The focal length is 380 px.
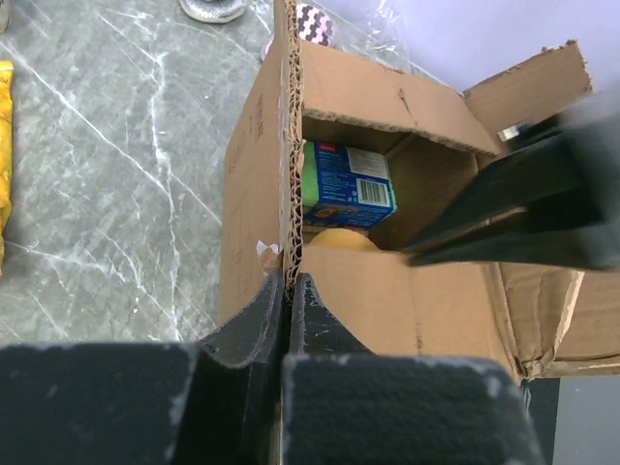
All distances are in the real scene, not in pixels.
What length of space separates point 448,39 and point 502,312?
0.52 m

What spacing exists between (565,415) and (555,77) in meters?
0.44

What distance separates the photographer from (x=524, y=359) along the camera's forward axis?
254 mm

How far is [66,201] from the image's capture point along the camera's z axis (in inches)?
15.27

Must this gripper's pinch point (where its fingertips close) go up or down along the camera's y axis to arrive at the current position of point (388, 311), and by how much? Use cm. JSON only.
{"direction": "down", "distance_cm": 2.9}

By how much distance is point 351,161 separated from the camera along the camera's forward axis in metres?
0.41

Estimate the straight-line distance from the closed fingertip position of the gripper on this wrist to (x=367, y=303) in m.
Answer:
0.09

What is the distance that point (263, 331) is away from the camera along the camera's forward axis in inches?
3.39

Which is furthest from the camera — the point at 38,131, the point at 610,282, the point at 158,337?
the point at 38,131

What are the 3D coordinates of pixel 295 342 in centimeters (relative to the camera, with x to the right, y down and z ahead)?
(-0.3, 2.3, 8.1)

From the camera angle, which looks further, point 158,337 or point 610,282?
point 158,337

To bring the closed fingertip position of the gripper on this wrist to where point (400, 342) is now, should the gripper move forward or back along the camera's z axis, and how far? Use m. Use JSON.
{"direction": "forward", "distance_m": 0.080}

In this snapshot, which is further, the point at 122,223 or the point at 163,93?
the point at 163,93

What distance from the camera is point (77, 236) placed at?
38.0 cm

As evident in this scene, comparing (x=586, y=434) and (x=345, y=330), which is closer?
(x=345, y=330)

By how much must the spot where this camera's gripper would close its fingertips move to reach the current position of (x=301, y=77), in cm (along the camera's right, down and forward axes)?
(0.3, -8.3, 0.8)

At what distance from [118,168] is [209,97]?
0.15 m

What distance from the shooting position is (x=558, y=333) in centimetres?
24.2

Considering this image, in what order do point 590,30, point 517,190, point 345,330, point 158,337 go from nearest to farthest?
point 345,330
point 517,190
point 158,337
point 590,30

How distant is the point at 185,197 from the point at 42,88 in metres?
0.20

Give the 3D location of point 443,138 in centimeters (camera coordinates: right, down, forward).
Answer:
(9.7, -7.0, 27.2)

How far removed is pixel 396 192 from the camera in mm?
413

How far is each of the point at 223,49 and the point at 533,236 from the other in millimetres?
473

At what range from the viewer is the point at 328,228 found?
43.4 cm

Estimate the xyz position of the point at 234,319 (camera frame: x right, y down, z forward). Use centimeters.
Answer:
(-1.9, 2.1, 9.5)

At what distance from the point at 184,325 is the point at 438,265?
10.23 inches

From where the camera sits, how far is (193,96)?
1.553ft
